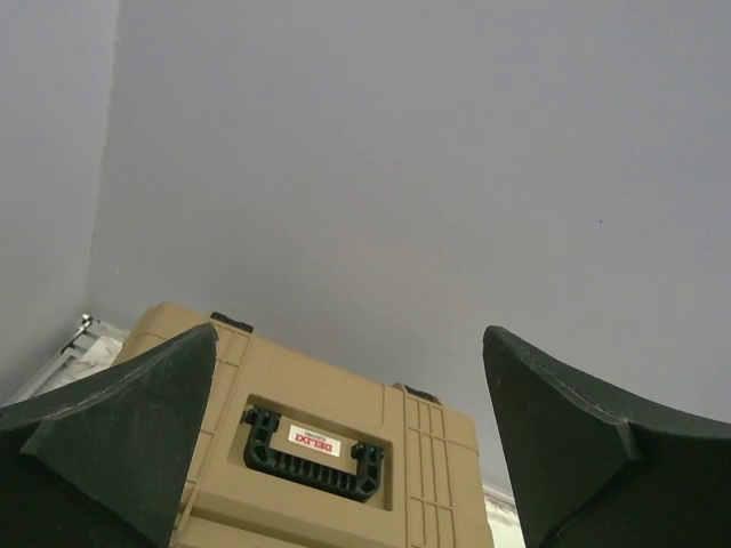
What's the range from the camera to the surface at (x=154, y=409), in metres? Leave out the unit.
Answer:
0.105
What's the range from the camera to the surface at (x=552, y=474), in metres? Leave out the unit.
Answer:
0.095
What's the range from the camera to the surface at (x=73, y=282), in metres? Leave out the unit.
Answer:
0.630
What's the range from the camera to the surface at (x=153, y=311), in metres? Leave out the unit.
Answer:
0.492
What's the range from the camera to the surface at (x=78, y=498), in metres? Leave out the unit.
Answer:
0.078
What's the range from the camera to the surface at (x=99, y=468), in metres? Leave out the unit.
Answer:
0.084
